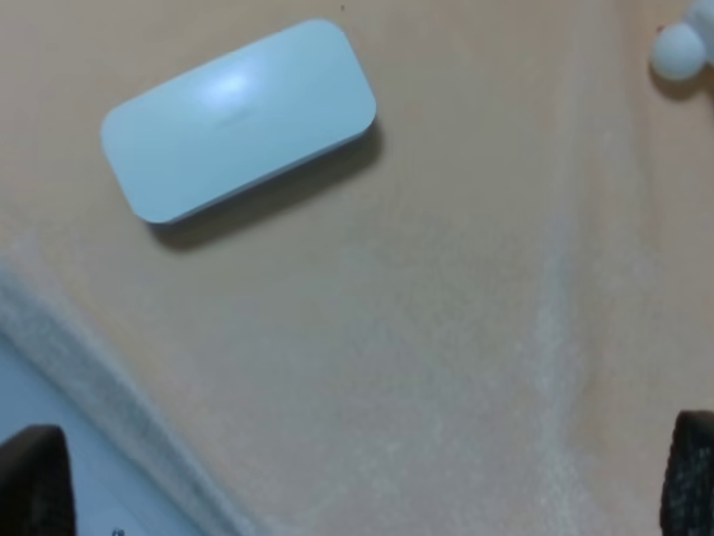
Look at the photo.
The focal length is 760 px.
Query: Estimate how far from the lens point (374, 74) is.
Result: Point (374, 74) sits about 38.4 centimeters away.
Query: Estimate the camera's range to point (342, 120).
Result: 37.3 centimeters.
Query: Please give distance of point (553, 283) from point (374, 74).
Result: It comes to 13.6 centimeters.
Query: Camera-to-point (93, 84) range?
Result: 38.9 centimeters, roughly.
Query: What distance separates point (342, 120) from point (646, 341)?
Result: approx 18.4 centimeters
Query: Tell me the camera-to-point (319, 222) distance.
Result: About 38.5 centimeters from the camera.
